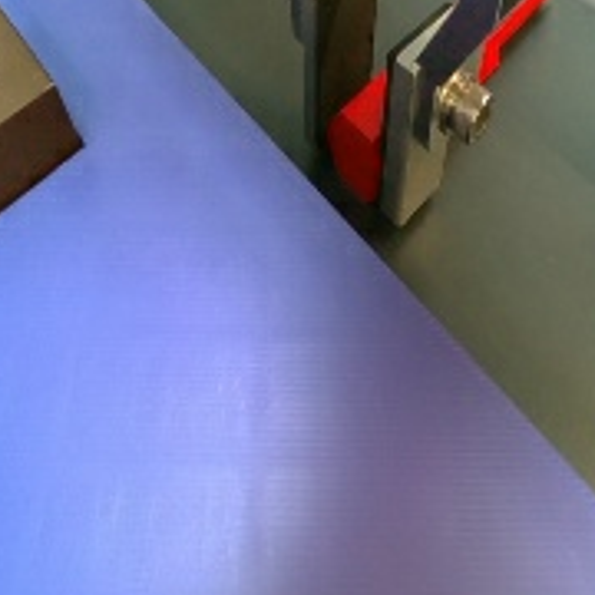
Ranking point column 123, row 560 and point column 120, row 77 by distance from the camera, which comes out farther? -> Point column 120, row 77
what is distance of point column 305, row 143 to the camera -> 159mm
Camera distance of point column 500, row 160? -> 152mm
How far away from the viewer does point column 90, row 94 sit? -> 94mm
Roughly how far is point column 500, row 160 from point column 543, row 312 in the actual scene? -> 40mm
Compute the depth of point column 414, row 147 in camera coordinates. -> 128mm
